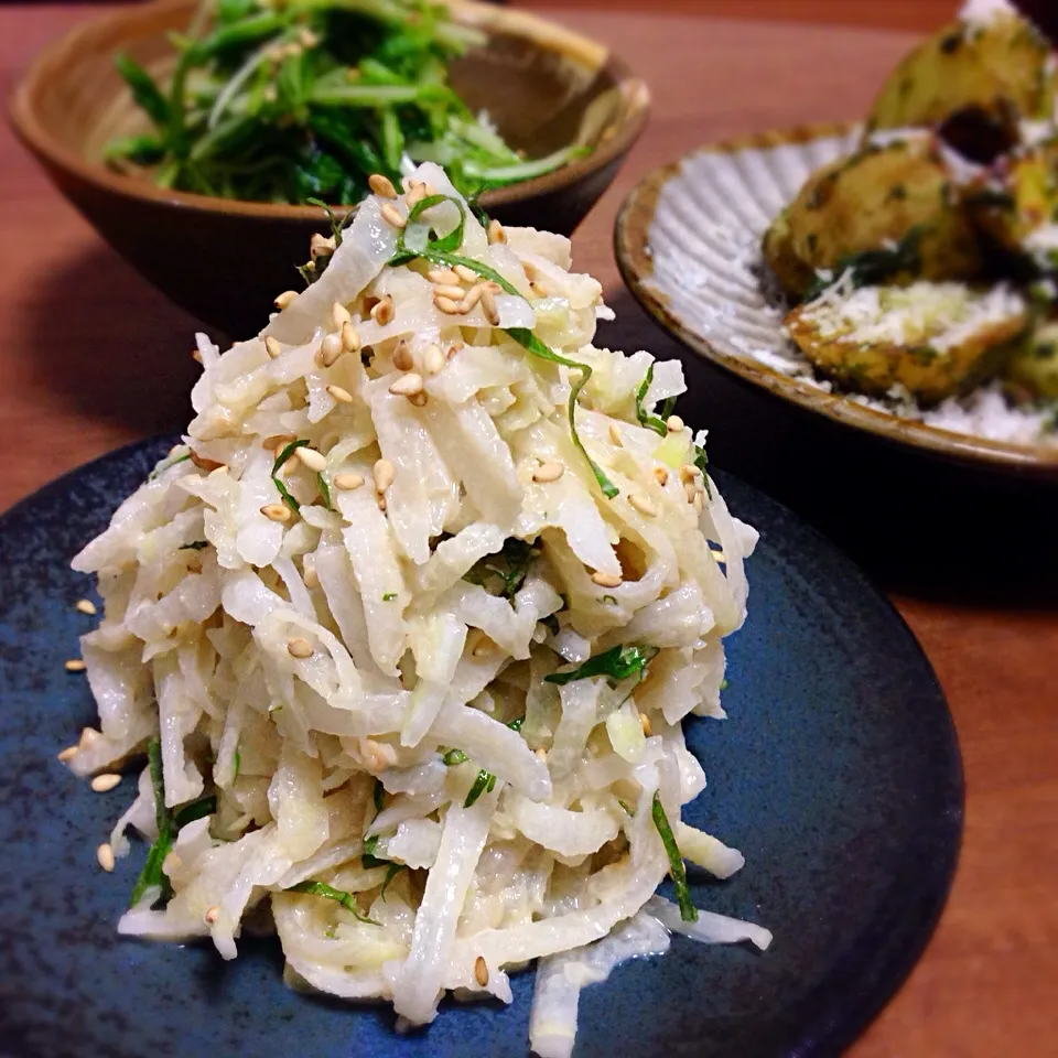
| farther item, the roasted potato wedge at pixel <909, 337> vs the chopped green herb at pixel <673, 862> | roasted potato wedge |
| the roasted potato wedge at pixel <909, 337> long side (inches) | 1.6 |
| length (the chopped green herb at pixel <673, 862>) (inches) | 0.7 |
